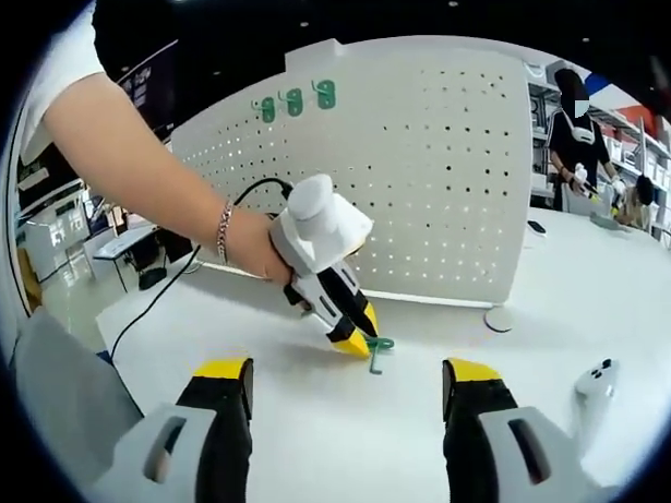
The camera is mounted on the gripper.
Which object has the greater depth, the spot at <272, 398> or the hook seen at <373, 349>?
The hook seen at <373, 349>.
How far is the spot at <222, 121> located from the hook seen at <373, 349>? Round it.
0.46 m.
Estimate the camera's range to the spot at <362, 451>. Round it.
0.15 m.
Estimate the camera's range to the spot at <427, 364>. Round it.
0.23 m.
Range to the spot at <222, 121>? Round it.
0.35 m.
